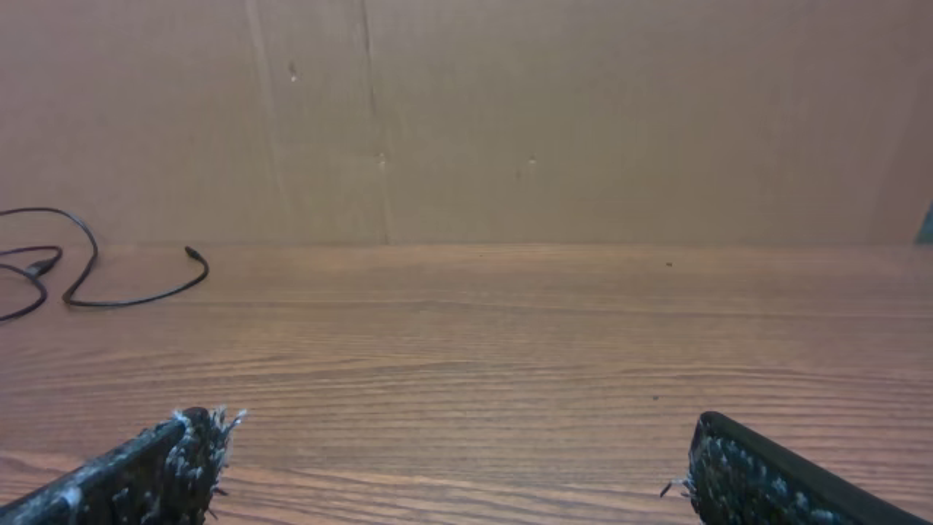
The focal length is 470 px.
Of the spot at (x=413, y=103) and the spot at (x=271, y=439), the spot at (x=413, y=103) is higher.
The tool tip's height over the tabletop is 0.19 metres.
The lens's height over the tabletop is 0.26 metres.
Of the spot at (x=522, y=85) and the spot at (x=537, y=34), the spot at (x=537, y=34) is higher.
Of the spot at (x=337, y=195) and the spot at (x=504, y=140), the spot at (x=337, y=195) is lower.
